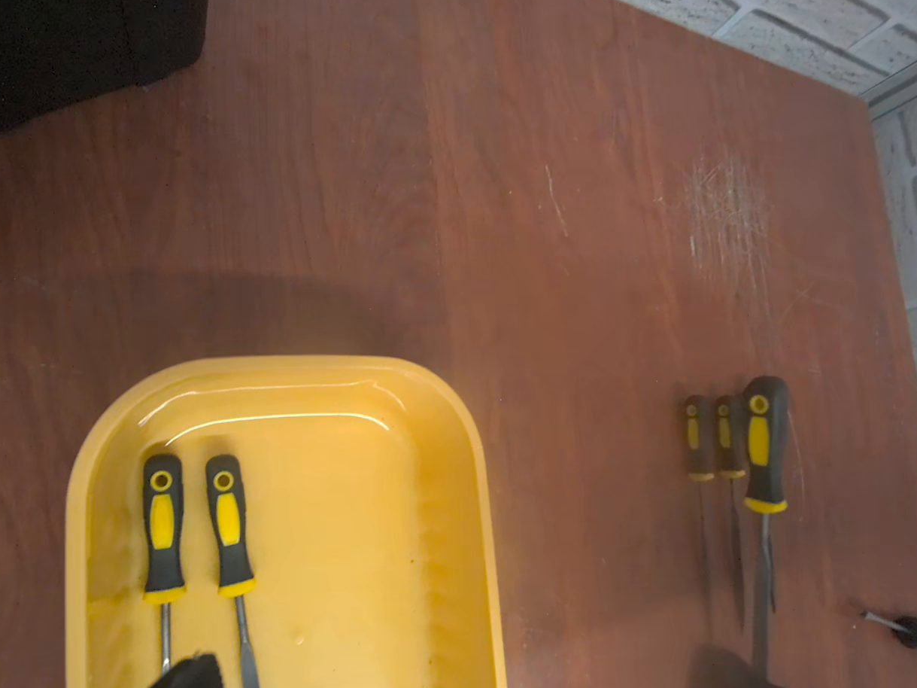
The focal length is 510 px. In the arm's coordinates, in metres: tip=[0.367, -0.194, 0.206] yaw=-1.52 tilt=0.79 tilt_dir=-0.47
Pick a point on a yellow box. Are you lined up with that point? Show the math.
Yellow box: pixel (373, 610)
Going straight down, the gripper lands at: (295, 559)
Error right in the image ≈ 0.043 m
Error up in the image ≈ -0.027 m
Image right, in the arm's axes = (cos(yaw), sin(yaw)) = (cos(-1.52), sin(-1.52)) = (0.051, -0.999)
Image up, in the arm's axes = (-sin(yaw), cos(yaw)) = (0.999, 0.051)
Move = error right × image right + error up × image up = 0.043 × (0.051, -0.999) + (-0.027) × (0.999, 0.051) = (-0.025, -0.044) m
New position = tip + move = (0.367, -0.194) + (-0.025, -0.044) = (0.342, -0.238) m
Distance to move = √((-0.025)² + (-0.044)²) = 0.051 m
Lined up (within 0.02 m)? 0.051 ≥ 0.02, so no
